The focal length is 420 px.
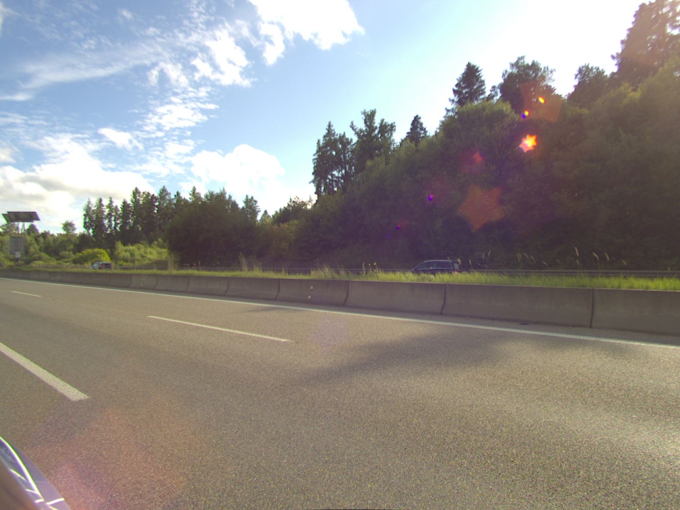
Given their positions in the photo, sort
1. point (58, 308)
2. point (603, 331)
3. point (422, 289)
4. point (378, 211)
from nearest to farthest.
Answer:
point (603, 331) < point (422, 289) < point (58, 308) < point (378, 211)

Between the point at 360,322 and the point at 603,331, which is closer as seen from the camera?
the point at 603,331

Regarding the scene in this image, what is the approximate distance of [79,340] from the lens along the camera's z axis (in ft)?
28.1

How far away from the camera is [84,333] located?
9.30 metres

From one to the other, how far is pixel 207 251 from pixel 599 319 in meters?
65.1

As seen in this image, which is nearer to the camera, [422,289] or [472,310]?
[472,310]

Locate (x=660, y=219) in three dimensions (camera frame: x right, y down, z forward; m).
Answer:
(20.17, -2.19, 25.84)

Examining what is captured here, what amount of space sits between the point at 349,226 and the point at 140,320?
123 ft

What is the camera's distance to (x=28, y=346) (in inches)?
312

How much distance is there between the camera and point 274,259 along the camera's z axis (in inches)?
2132

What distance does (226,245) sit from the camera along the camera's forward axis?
64179mm

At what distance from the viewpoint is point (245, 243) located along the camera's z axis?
200 feet

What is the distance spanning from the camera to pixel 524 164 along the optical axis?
3121cm

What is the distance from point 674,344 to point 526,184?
25115mm

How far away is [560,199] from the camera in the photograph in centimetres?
2756

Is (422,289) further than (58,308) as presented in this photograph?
No

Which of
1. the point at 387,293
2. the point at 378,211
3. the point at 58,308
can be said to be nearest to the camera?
the point at 387,293

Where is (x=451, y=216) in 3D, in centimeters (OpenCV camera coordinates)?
(982, -323, 3661)

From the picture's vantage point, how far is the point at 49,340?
8.65 meters

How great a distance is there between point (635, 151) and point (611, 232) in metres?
5.06

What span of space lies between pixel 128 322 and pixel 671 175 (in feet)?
93.8

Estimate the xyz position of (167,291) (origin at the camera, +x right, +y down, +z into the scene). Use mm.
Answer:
(-8681, 1787, 21797)

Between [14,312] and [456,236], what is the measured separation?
28521mm
